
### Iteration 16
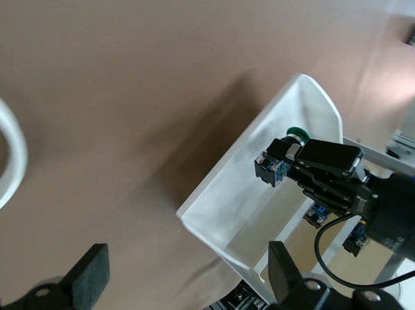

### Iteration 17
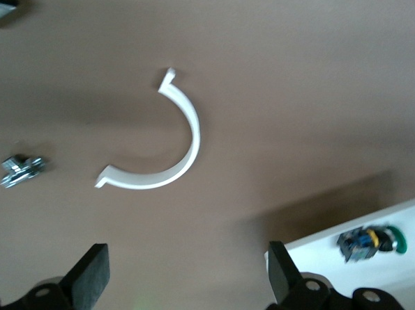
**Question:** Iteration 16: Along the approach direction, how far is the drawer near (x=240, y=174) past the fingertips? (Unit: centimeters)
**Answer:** About 25.0 centimetres along the axis.

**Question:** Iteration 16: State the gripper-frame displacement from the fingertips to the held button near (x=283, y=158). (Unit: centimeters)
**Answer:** To get to the held button near (x=283, y=158): 11.2 centimetres right, 2.8 centimetres up and 19.9 centimetres forward.

